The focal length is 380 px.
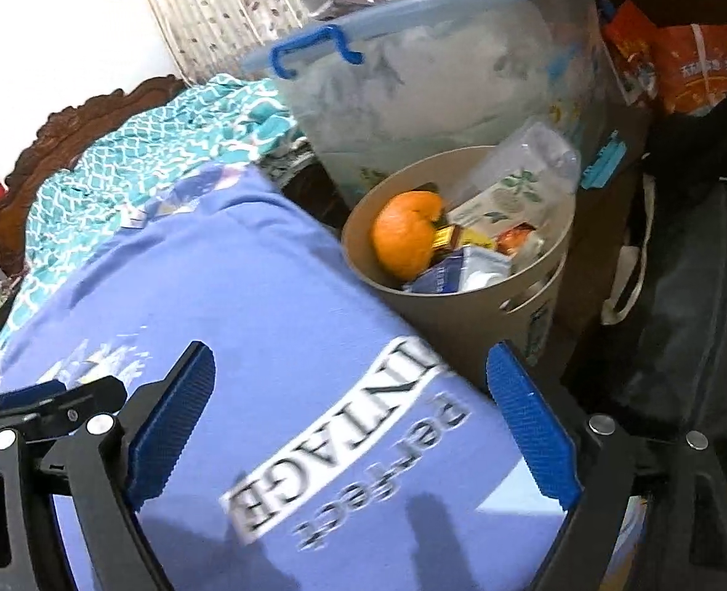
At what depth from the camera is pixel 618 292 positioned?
448 mm

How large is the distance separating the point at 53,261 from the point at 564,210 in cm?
144.8

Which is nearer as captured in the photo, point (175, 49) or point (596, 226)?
point (596, 226)

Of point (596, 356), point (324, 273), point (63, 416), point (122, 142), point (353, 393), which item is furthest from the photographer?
point (122, 142)

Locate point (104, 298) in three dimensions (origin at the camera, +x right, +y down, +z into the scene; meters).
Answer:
(-0.389, 0.015, 0.476)

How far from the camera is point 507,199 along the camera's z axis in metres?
0.28

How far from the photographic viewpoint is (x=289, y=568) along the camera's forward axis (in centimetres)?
14.5

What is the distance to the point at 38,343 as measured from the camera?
47.7 centimetres

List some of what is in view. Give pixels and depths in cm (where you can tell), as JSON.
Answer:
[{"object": "clear plastic bottle", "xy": [519, 164]}, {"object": "blue-white carton", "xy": [458, 276], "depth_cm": 29.3}, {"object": "tan round bin", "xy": [449, 310], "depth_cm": 27.5}, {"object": "black bag", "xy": [720, 298]}]

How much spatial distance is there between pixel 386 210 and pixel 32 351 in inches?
24.86

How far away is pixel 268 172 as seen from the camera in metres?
0.64

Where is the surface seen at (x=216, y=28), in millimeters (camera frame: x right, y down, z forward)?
(-736, -1323, 1449)

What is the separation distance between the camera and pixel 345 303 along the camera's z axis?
25.6cm

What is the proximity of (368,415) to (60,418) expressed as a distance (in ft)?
0.50

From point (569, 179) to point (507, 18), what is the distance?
0.585ft

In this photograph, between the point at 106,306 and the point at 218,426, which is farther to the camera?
the point at 106,306

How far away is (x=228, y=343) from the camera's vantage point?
0.932ft

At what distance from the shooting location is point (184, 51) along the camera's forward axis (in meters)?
1.87
